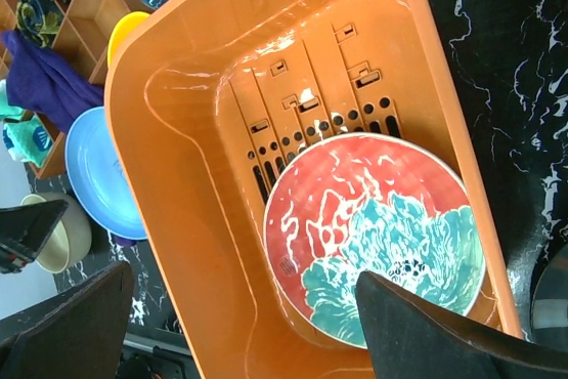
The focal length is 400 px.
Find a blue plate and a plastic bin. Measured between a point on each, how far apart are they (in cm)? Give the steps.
Blue plate: at (93, 166), depth ≈ 61.0 cm
Plastic bin: at (253, 67), depth ≈ 43.2 cm
Gap in the image plane ≈ 25.3 cm
Depth gap = 61.0 − 43.2 = 17.8 cm
Total distance = √(gap in the image plane² + depth gap²) = √(25.3² + 17.8²) = 30.9 cm
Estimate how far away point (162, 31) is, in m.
0.323
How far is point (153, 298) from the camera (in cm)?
67.5
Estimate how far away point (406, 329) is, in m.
0.101
